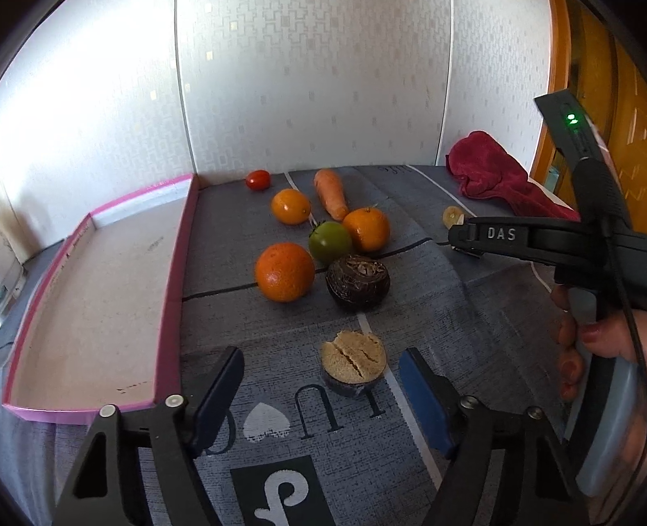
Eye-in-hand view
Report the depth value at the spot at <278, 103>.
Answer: 0.274 metres
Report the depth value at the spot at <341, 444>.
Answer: 0.099 metres
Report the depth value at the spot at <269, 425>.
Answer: 0.106 metres
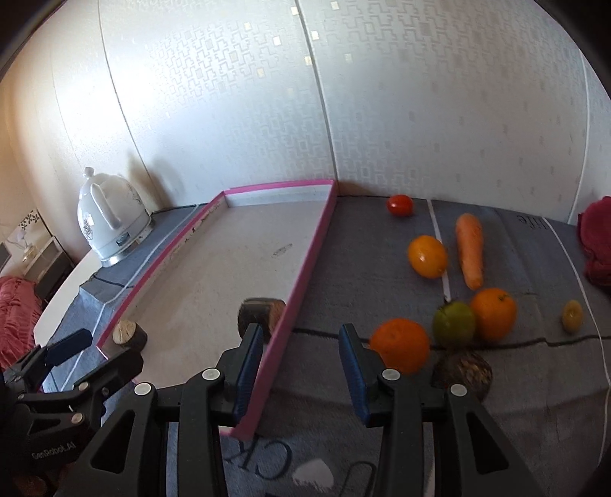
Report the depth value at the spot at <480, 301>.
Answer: 0.128 metres
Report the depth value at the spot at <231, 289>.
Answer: 0.226 metres
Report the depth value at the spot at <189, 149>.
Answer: 0.331 metres
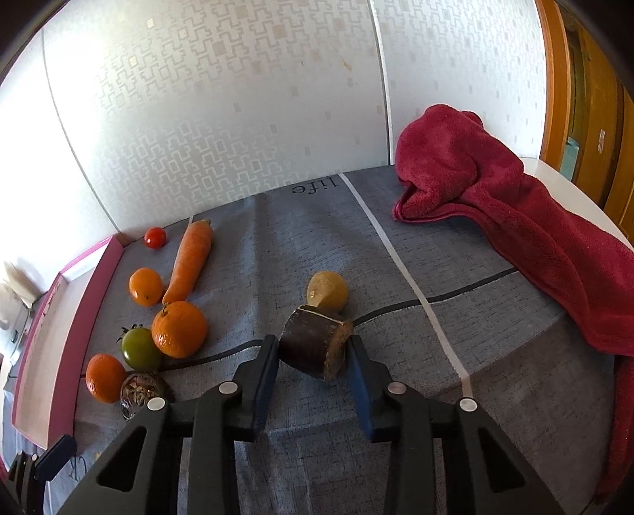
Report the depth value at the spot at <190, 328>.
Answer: 0.137 metres
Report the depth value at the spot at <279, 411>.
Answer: 0.113 metres
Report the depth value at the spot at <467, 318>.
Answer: 0.126 metres
